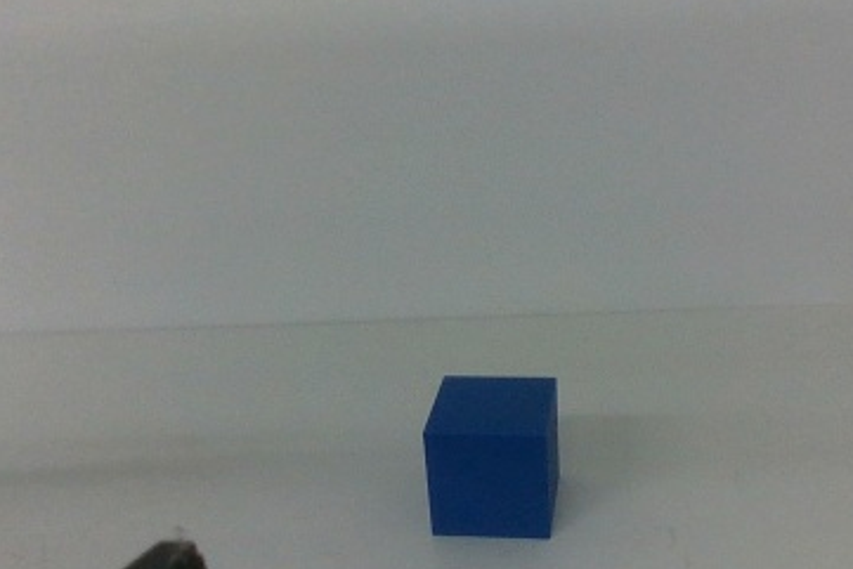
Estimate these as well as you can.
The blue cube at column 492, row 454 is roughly 2 inches across.
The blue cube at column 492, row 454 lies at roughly 17 inches from the camera.
